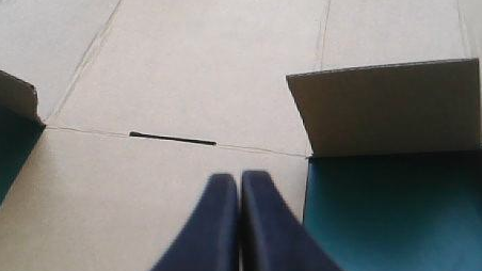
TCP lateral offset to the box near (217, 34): left: 1 centimeter
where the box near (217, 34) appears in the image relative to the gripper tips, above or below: above
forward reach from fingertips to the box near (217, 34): 30 centimeters
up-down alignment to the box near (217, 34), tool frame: down: 5 centimeters
